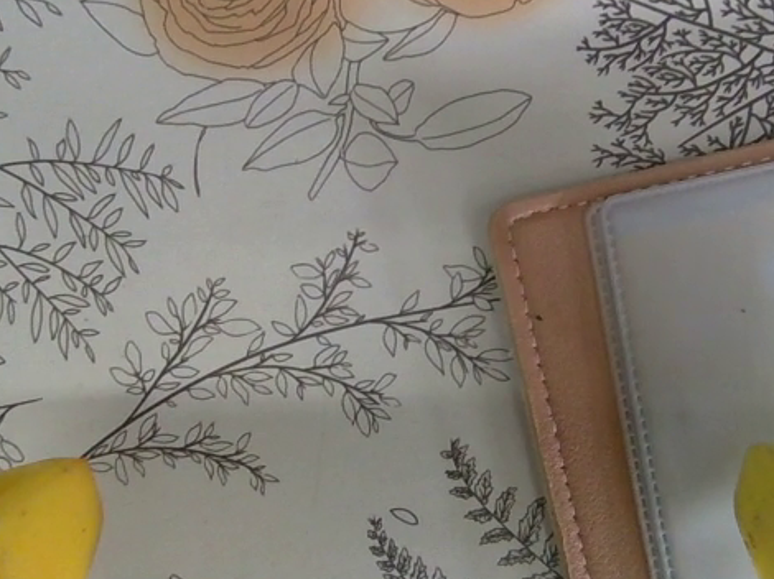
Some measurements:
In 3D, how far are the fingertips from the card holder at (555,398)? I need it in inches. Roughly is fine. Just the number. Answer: 1
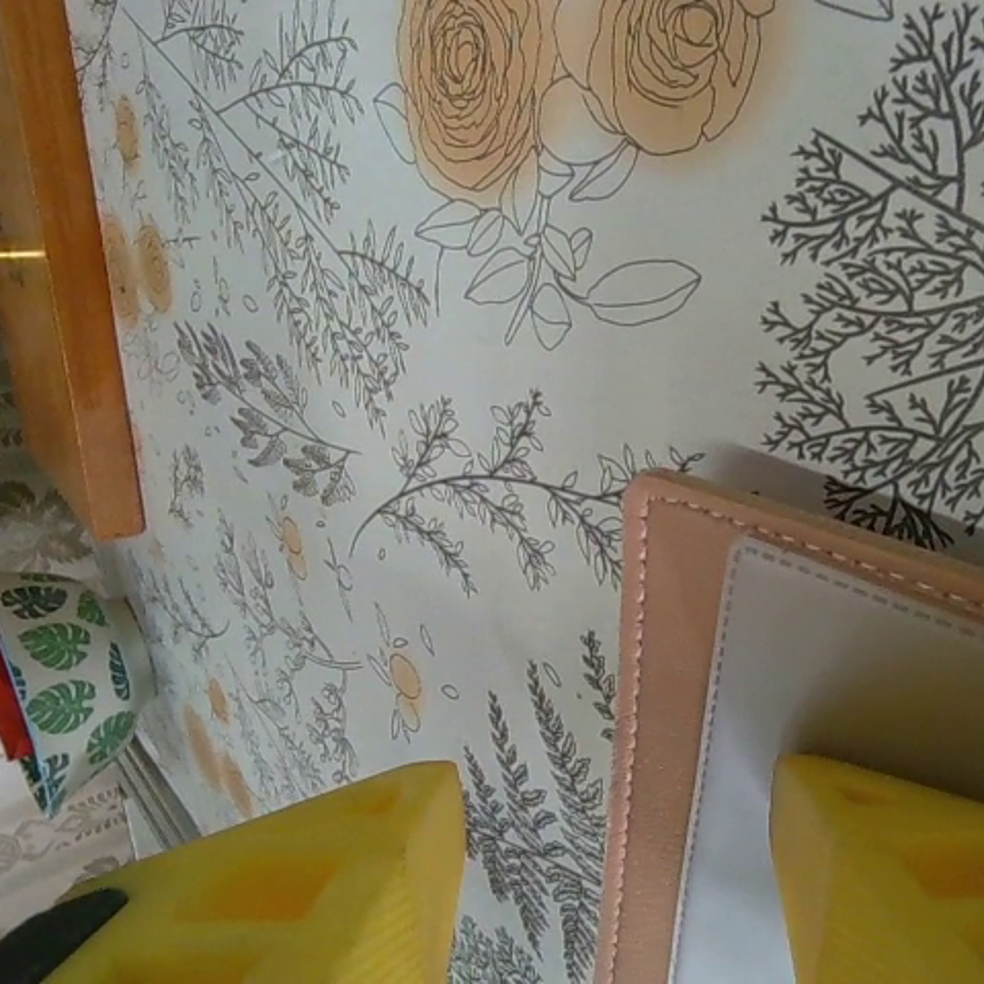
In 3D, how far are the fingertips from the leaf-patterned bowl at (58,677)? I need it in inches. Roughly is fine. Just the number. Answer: 13
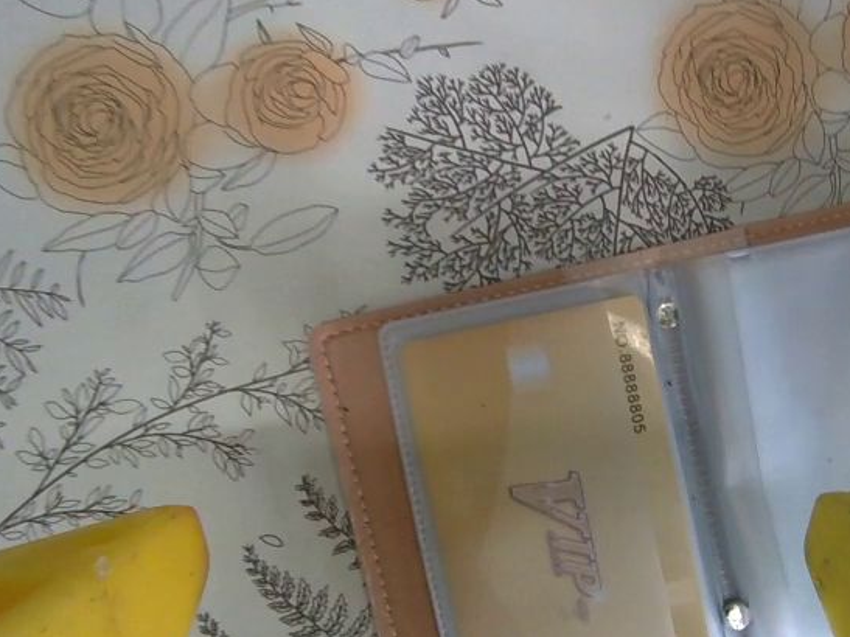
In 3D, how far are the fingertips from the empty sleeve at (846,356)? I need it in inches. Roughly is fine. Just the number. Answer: 4
